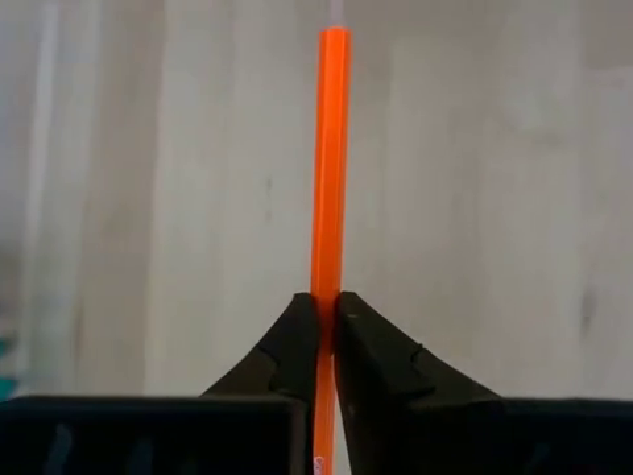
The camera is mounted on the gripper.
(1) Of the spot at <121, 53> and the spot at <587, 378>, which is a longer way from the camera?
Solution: The spot at <121, 53>
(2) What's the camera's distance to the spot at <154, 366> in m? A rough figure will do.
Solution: 0.25 m
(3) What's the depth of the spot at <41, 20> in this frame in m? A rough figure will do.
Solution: 0.28 m
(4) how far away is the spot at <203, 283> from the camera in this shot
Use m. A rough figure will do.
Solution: 0.25 m
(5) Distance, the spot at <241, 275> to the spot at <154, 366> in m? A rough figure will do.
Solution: 0.08 m
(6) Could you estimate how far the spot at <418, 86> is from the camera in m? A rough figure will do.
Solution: 0.24 m
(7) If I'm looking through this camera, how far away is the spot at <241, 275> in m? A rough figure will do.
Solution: 0.25 m
